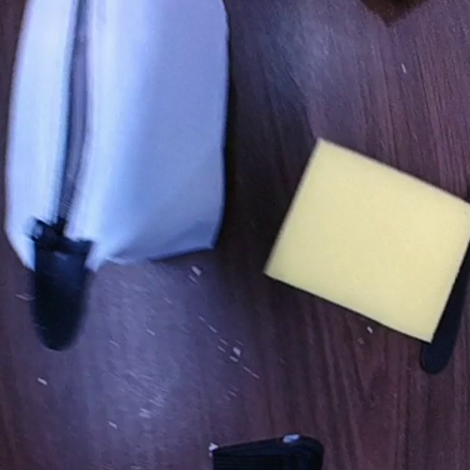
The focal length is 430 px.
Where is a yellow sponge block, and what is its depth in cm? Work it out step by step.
Pixel: (373, 239)
Edge pixels: (292, 205), (455, 275)
Apparent size = √((455 − 292)² + (275 − 205)²) = 177 px
Real size ≈ 8.4 cm
Depth = focal length × real size / apparent size = 430 × 8.4 / 177 = 20.4 cm
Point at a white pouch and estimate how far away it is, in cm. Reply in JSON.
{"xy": [114, 166], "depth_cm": 13.2}
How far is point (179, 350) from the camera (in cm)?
23.3
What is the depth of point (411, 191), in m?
0.19
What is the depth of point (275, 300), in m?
0.23
